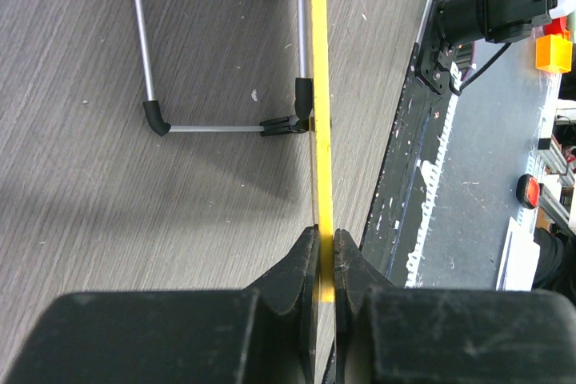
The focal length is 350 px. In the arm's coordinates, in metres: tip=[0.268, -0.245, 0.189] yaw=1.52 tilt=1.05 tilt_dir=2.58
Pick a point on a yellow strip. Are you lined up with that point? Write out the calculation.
Yellow strip: pixel (319, 30)
Where the gripper would land if it went straight down: (187, 213)
Error right in the picture ≈ -0.014 m (measured parallel to the ground, though from here the point appears right of the landing spot)
Error up in the picture ≈ 0.079 m
Picture right, in the arm's axes = (cos(yaw), sin(yaw)) = (cos(1.52), sin(1.52)) = (0.051, 0.999)
Picture up, in the arm's axes = (-sin(yaw), cos(yaw)) = (-0.999, 0.051)
Move = error right × picture right + error up × picture up = -0.014 × (0.051, 0.999) + 0.079 × (-0.999, 0.051) = (-0.080, -0.010) m
New position = tip + move = (0.268, -0.245) + (-0.080, -0.010) = (0.188, -0.255) m
Length of the move = √((-0.080)² + (-0.010)²) = 0.081 m
Lined up (within 0.02 m)? 0.081 ≥ 0.02, so no
